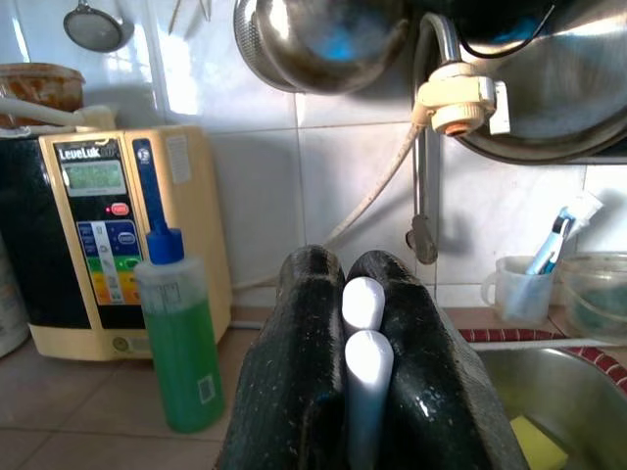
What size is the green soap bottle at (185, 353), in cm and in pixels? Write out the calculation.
Physical span: about 20.2 cm
Edge pixels: (160, 228), (201, 429)
Span in the image = sqrt((201 - 160)^2 + (429 - 228)^2) = 205 px
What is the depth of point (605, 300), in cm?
45.7
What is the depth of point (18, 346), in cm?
53.9
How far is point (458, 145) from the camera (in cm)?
52.9
